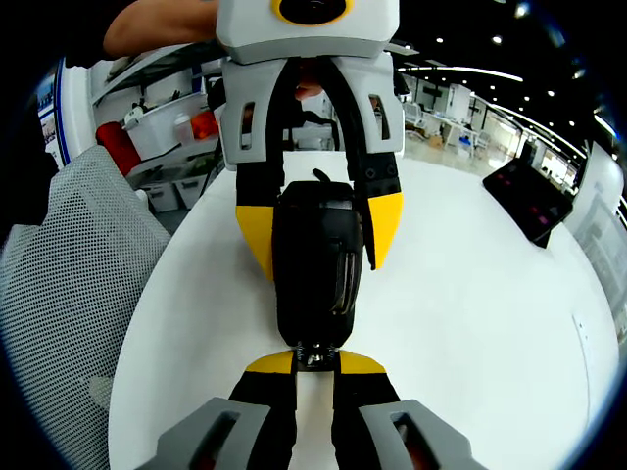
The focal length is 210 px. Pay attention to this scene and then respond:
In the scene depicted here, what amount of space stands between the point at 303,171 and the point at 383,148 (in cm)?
25.2

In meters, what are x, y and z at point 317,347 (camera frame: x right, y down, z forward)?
(0.002, 0.057, 0.114)

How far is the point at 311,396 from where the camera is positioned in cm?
10.4

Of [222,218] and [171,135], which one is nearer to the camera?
[222,218]

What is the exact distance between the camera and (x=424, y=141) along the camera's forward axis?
3.30m

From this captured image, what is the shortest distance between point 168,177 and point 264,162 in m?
1.58

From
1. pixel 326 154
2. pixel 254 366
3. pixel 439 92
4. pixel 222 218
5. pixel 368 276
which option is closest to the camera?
pixel 254 366

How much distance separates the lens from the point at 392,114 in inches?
3.43

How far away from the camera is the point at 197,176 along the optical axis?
1146 millimetres

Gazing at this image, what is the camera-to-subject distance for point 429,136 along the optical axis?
325.0 cm

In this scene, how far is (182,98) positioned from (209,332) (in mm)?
1091

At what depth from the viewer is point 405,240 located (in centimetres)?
20.8

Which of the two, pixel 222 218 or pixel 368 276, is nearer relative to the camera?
pixel 368 276

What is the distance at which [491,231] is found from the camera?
0.23 metres

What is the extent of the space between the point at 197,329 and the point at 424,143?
4.37 m

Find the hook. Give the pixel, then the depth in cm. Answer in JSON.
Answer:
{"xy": [313, 356], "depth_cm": 11.2}

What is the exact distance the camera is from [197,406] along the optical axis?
8.9 centimetres

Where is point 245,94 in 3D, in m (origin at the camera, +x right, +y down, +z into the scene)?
(-0.036, -0.081, 0.081)
